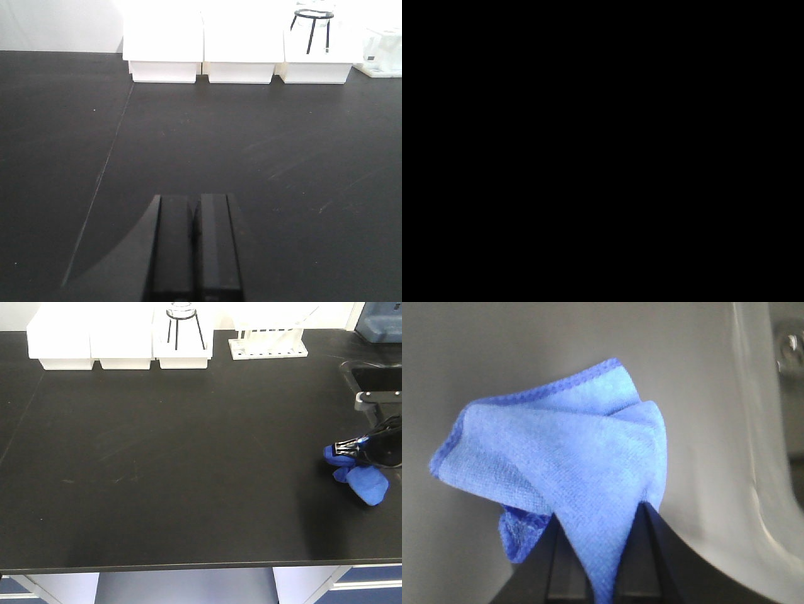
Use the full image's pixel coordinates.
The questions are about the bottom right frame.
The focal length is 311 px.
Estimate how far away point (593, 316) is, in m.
0.190
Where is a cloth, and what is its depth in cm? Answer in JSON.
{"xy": [559, 446], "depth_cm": 11.4}
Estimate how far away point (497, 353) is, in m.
0.184
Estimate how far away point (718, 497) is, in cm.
19.1
